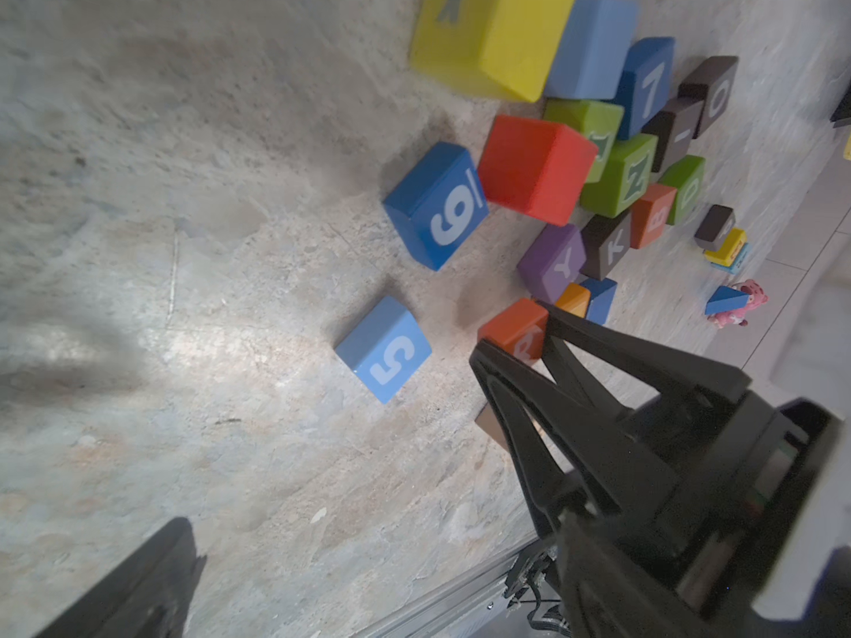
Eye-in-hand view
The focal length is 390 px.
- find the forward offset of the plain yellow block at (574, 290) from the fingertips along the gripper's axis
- The axial distance from the jaws to the plain yellow block at (574, 290) is 13.6 centimeters.
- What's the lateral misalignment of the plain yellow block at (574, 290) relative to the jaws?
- Seen from the wrist camera, the plain yellow block at (574, 290) is offset from the fingertips by 11.0 centimeters to the right.
